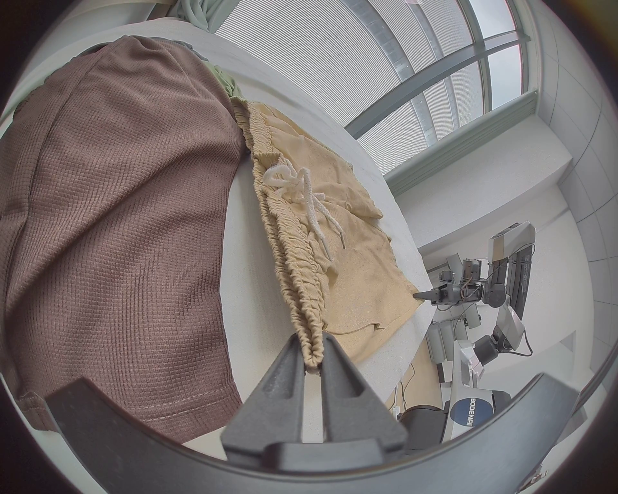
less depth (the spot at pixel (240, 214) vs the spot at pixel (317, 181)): The spot at pixel (240, 214)
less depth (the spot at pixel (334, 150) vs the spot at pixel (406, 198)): The spot at pixel (334, 150)
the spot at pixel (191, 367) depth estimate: 2.9 inches
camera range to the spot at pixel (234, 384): 3.5 inches
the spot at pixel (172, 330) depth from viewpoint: 2.9 inches
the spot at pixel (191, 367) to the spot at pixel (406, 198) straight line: 96.0 inches
